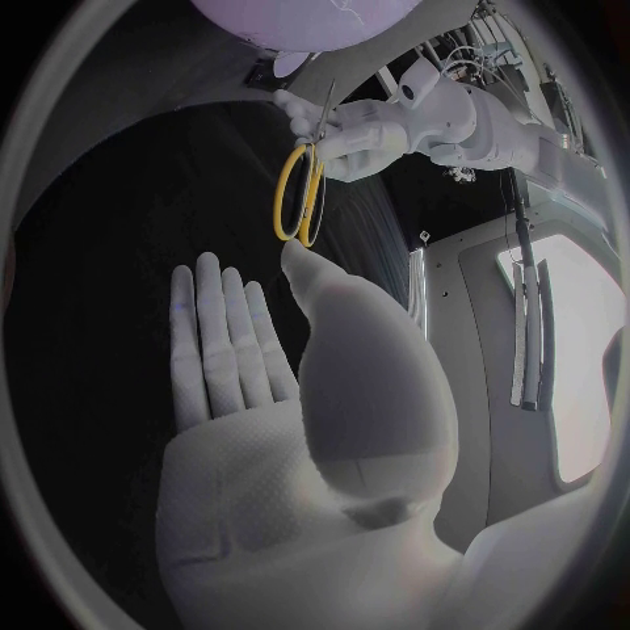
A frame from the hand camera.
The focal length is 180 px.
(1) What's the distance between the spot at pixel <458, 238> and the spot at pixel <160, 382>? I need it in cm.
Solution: 322.0 cm
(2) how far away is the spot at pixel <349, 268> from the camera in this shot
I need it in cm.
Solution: Approximately 101.8 cm.
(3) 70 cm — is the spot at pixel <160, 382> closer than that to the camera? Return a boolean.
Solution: True
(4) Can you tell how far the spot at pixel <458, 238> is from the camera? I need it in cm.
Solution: 198.1 cm or so.
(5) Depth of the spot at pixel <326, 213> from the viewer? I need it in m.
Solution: I'd estimate 0.911 m.
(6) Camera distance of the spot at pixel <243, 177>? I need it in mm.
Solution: Its depth is about 552 mm.
